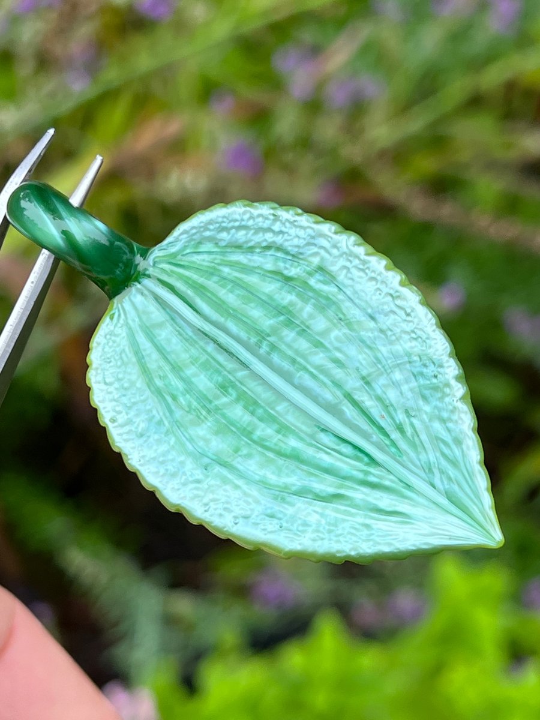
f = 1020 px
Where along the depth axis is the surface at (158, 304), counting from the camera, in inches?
3.7 inches.
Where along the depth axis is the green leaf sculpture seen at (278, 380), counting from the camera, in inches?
3.5 inches.
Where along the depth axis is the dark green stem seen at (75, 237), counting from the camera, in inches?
3.6 inches.
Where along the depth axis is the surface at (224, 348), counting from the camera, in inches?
3.6 inches.
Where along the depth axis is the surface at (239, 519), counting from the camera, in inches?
3.3 inches.
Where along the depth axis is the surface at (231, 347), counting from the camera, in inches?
3.6 inches.
